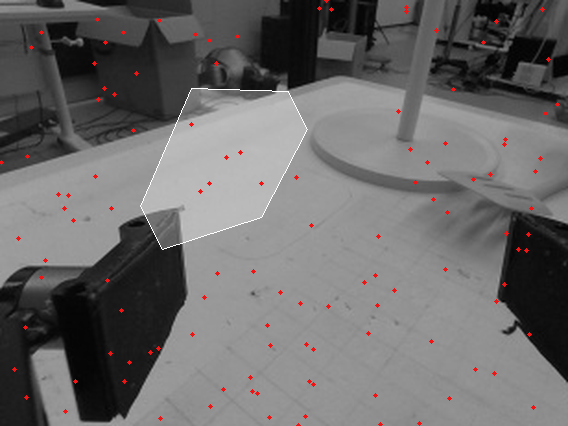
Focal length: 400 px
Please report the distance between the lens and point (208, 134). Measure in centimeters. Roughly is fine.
47
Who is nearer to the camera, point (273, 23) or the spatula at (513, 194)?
spatula at (513, 194)
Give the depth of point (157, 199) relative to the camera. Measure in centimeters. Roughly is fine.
34
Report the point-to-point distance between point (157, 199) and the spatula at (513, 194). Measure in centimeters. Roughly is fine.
29
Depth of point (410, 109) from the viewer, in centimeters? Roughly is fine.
43
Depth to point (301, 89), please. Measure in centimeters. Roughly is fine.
64
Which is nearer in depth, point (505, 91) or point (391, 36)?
point (505, 91)
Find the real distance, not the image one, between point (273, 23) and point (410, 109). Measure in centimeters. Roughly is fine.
278
